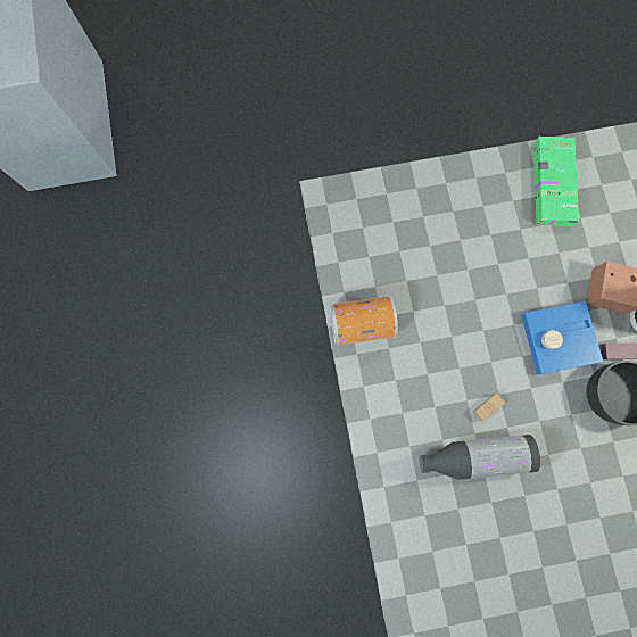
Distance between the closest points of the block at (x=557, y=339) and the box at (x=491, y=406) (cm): 8
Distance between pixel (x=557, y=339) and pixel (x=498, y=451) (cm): 23
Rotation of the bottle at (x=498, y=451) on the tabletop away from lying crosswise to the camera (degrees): 5
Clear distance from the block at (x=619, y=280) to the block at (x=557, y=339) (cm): 1
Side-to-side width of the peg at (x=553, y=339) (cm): 3
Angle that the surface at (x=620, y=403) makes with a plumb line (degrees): 90
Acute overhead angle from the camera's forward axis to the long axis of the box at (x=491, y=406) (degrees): 52
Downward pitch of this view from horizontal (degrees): 79
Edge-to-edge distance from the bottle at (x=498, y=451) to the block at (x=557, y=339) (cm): 11
